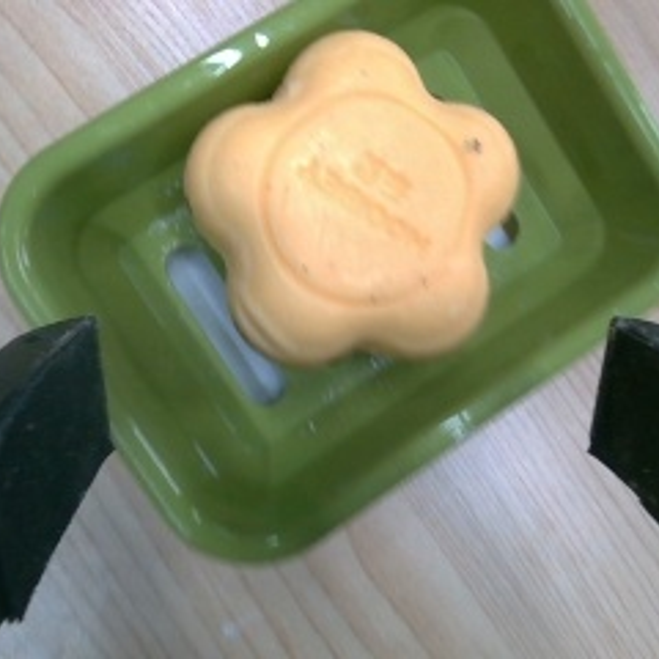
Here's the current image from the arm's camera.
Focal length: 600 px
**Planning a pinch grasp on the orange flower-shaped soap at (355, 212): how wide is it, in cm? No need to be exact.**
6 centimeters

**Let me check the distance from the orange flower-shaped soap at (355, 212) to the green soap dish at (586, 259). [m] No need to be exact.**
0.07 meters

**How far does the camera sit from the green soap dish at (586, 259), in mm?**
138 millimeters

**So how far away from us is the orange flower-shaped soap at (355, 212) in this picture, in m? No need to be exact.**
0.10 meters

